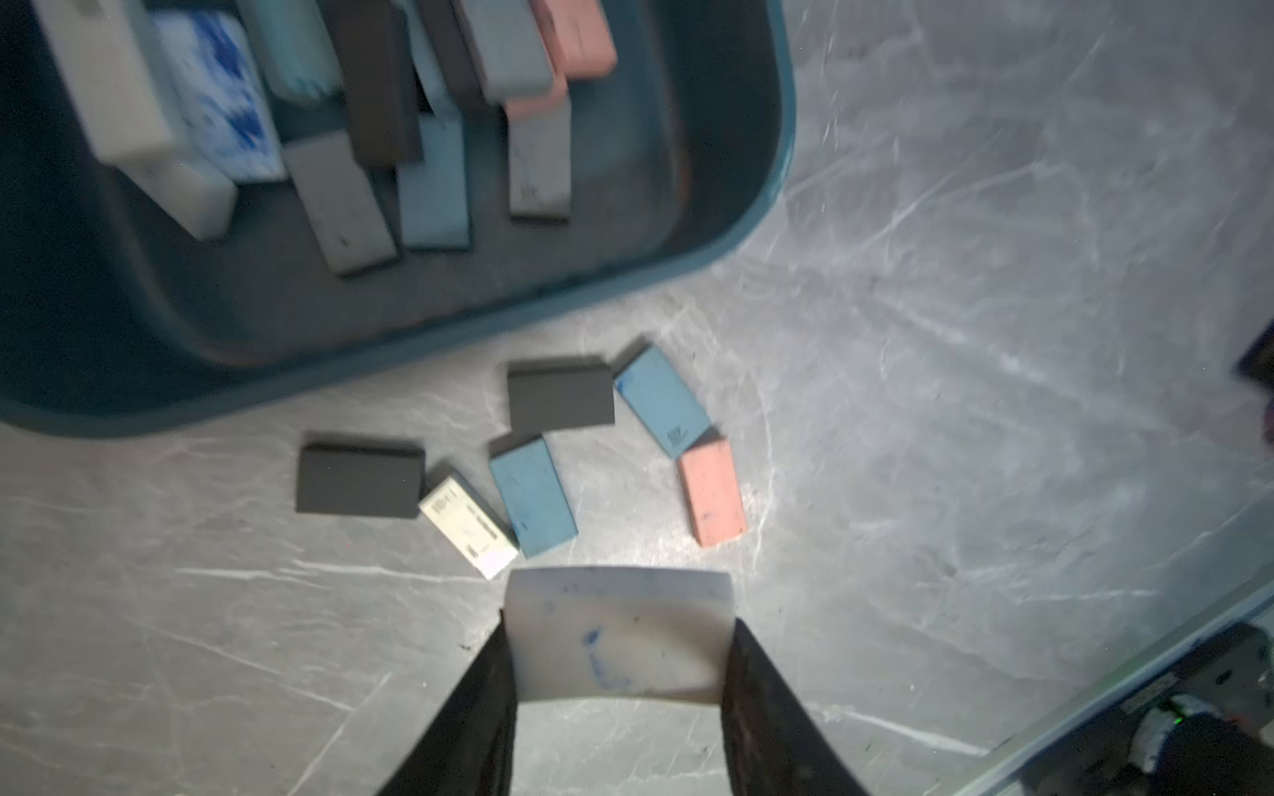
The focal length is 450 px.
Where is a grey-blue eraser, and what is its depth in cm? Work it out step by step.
Location: (652, 388)
Opposite edges: (632, 362), (694, 441)
Size in pixels = √((694 - 632)² + (441 - 362)²) = 100 px
True size ≈ 4.4 cm
Depth = focal length · true size / size in pixels = 450 · 4.4 / 100 = 19.8 cm
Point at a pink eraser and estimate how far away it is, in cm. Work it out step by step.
Location: (710, 479)
Opposite edges: (701, 445), (724, 541)
Size in pixels = √((724 - 701)² + (541 - 445)²) = 99 px
True size ≈ 4.5 cm
Depth = focal length · true size / size in pixels = 450 · 4.5 / 99 = 20.5 cm
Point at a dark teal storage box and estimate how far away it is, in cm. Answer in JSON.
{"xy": [156, 330], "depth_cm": 15.9}
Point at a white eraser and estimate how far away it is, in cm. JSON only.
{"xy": [448, 507], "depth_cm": 18.2}
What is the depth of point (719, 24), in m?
0.16
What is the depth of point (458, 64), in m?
0.15
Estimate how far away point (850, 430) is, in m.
0.23
